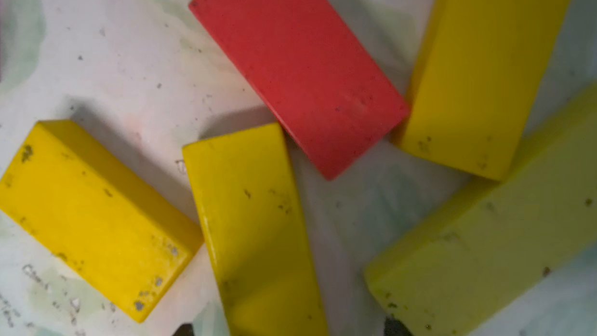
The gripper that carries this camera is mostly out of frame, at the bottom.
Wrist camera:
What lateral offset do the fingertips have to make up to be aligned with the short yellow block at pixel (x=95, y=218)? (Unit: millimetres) 56 left
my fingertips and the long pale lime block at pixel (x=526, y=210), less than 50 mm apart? Nope.
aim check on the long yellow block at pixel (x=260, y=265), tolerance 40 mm Yep.
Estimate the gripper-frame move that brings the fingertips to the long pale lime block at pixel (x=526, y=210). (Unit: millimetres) 68 right, 33 up, 11 forward
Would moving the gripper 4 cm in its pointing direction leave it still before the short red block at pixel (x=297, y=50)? Nope.
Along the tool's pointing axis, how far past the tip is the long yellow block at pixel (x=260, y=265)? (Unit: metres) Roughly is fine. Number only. 0.01
